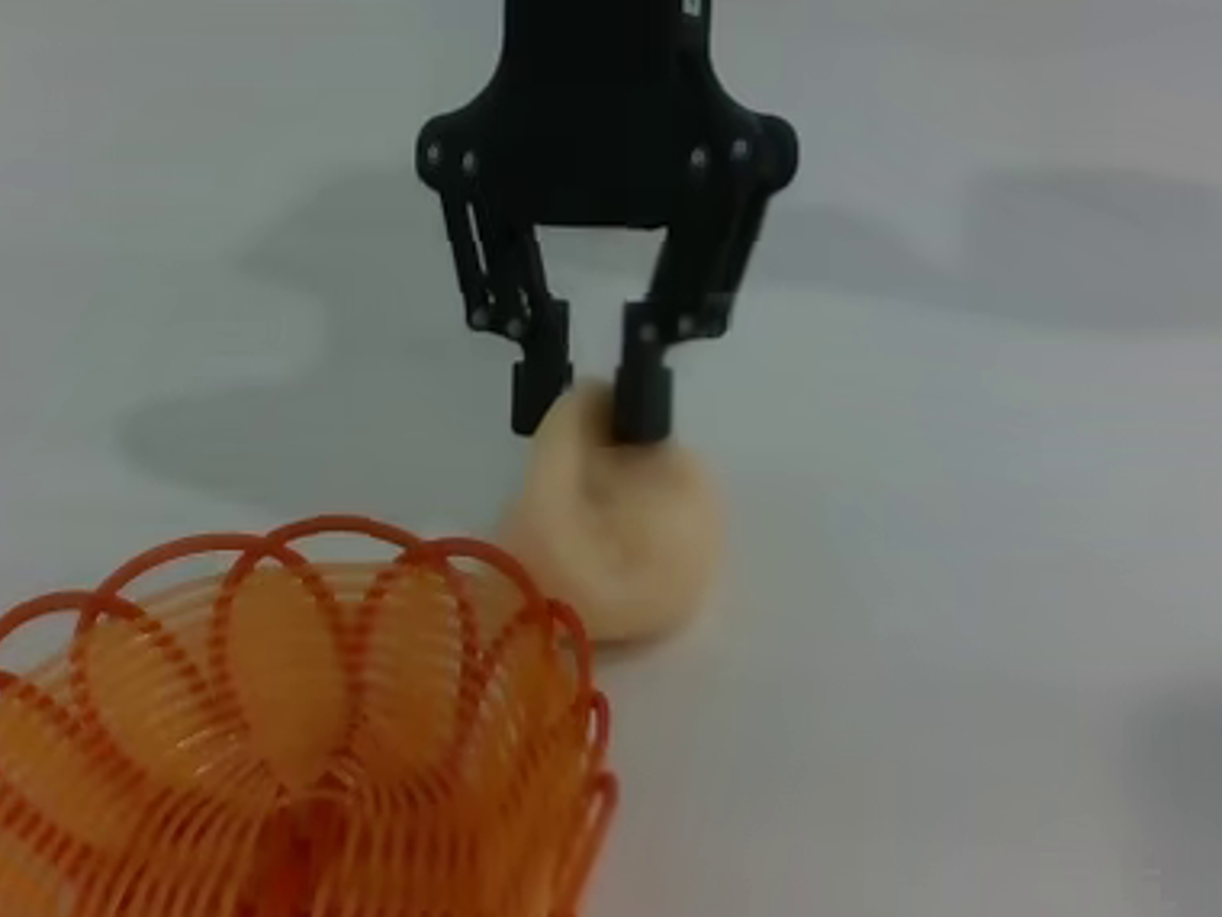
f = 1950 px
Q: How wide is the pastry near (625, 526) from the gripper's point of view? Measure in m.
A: 0.050 metres
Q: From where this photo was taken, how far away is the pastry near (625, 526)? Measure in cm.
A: 43.4 centimetres
